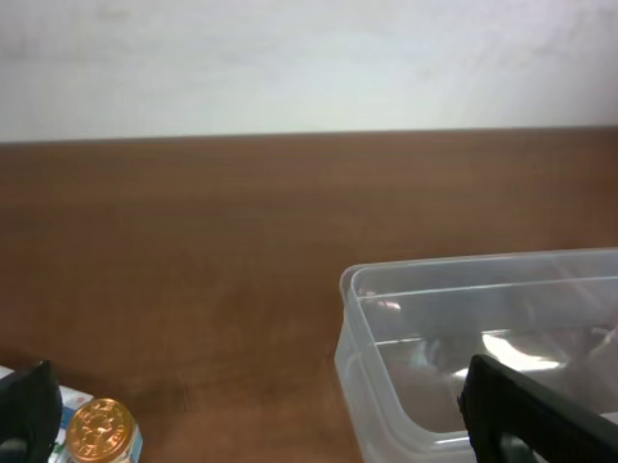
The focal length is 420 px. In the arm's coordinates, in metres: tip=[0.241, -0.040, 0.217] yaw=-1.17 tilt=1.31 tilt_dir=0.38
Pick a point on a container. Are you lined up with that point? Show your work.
Container: at (540, 309)
Where the gripper would land if it went straight down: below the image
Gap right in the image ≈ 0.267 m
Gap up in the image ≈ 0.193 m
Image right, in the arm's axes = (cos(yaw), sin(yaw)) = (cos(-1.17), sin(-1.17)) = (0.390, -0.921)
Image up, in the arm's axes = (-sin(yaw), cos(yaw)) = (0.921, 0.390)
Move = gap right * image right + gap up * image up = 0.267 * (0.390, -0.921) + 0.193 * (0.921, 0.390) = (0.282, -0.171) m
New position = tip + move = (0.241, -0.040) + (0.282, -0.171) = (0.523, -0.211) m
Distance to move = sqrt(0.282^2 + (-0.171)^2) = 0.330 m
Lined up (within 0.02 m)? 0.330 >= 0.02, so no
